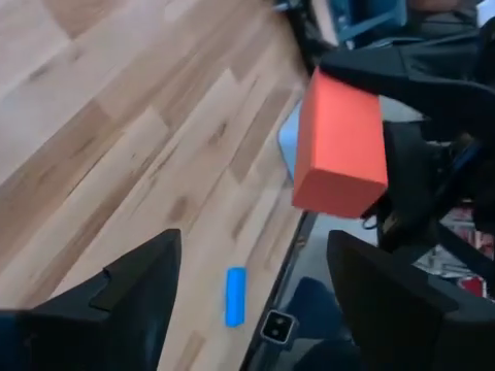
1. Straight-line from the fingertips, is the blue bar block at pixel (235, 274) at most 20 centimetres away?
No
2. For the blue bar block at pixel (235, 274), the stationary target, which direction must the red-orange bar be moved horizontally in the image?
Left
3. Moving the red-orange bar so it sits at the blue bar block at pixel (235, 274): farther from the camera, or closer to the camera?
Farther
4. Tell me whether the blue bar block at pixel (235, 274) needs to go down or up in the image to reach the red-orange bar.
Up
